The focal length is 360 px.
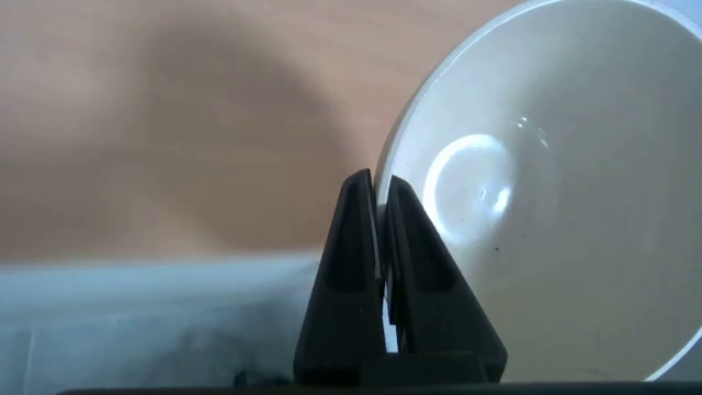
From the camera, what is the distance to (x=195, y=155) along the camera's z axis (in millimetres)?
201

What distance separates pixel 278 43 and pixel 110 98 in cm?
11.1

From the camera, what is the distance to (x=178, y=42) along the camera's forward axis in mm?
211

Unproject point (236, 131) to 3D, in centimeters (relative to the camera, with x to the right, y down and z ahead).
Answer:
(-6.9, -4.3, 21.6)

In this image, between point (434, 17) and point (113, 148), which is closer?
point (113, 148)

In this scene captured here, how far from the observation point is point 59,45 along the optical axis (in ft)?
0.584

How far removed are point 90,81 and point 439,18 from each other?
0.927 ft

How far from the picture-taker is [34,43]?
0.172m

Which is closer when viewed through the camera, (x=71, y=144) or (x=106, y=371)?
(x=71, y=144)

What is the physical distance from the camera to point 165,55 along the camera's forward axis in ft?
0.673

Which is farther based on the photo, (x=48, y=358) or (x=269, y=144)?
(x=48, y=358)

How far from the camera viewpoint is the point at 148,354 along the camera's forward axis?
0.782 m

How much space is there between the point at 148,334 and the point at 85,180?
76.3cm

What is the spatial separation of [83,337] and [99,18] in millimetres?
785

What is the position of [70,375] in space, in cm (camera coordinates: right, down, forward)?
(-56.1, 34.9, 70.8)

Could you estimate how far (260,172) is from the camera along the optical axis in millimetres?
222

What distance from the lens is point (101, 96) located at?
0.182 metres
